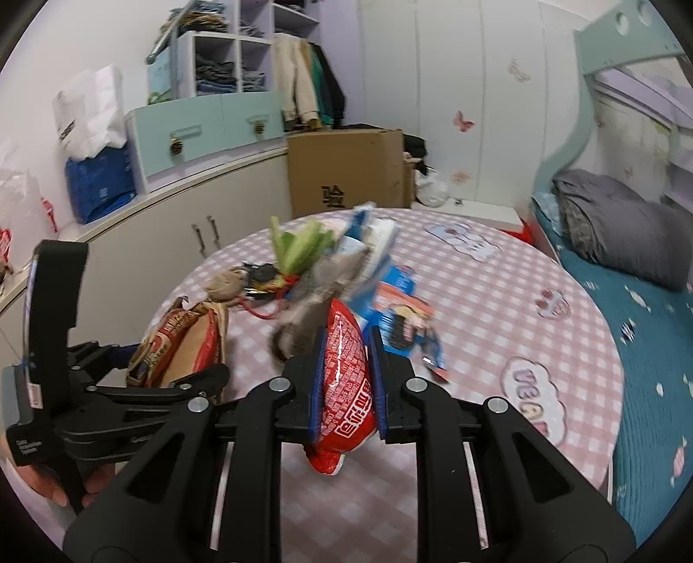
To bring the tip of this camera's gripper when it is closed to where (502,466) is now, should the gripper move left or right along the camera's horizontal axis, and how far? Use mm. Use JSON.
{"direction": "right", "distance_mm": 36}

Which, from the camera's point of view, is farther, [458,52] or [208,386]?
[458,52]

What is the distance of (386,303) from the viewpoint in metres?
0.24

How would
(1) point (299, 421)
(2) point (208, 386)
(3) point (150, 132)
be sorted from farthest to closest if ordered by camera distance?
(3) point (150, 132)
(2) point (208, 386)
(1) point (299, 421)

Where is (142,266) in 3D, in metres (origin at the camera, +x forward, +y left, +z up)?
(0.609, 0.596, -0.002)

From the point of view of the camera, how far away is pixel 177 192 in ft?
2.23

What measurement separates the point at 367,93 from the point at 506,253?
4.975ft

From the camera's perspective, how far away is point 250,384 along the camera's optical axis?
0.20 meters

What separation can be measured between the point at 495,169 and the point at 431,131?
1.509 ft

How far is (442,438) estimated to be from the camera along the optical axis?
0.05 m

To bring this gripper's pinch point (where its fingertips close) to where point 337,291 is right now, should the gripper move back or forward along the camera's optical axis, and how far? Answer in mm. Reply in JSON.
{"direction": "forward", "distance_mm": 52}

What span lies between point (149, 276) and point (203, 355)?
684 millimetres

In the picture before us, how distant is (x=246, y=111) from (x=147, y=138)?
0.47 metres

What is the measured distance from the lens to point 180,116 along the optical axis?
679 millimetres

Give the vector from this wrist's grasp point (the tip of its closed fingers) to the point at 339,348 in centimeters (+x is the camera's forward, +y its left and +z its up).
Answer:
(-2.9, 0.4, 0.5)

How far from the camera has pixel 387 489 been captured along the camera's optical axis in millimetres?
122

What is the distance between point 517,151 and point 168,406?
1.77m

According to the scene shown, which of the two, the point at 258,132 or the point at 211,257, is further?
the point at 258,132

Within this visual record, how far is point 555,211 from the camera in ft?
3.66

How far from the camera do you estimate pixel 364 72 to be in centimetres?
135.7

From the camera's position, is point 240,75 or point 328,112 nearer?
point 240,75

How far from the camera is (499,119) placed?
1.21 m

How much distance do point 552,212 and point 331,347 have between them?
156.0cm

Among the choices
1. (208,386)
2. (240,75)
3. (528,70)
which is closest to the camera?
(208,386)

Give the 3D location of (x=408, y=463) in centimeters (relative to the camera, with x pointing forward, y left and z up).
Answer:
(13.7, -4.0, -12.9)

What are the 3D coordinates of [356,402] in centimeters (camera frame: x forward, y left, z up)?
(8.4, -0.3, -4.7)

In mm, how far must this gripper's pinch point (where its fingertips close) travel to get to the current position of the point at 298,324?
40
